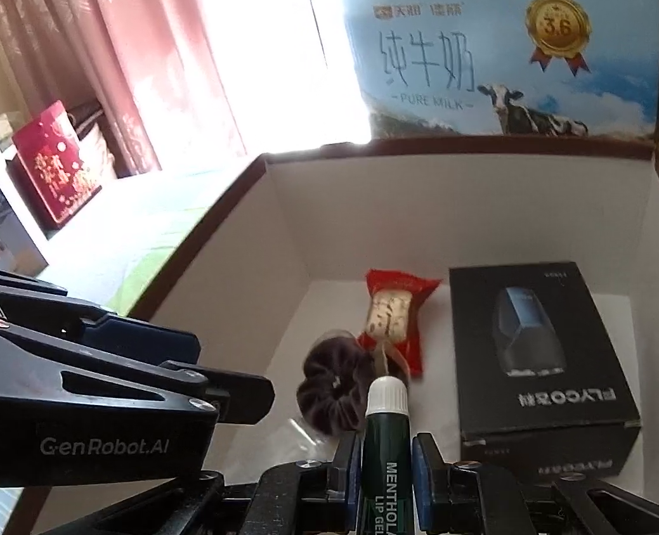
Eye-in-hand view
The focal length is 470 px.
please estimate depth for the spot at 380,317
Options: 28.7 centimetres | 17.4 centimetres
28.7 centimetres
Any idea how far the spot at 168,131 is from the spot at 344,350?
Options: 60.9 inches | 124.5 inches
60.9 inches
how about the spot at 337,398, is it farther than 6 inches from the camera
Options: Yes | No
Yes
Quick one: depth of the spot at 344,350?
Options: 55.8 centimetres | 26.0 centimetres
26.0 centimetres
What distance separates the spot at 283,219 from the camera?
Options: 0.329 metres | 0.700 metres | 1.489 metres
0.329 metres
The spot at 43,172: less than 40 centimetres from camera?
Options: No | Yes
No
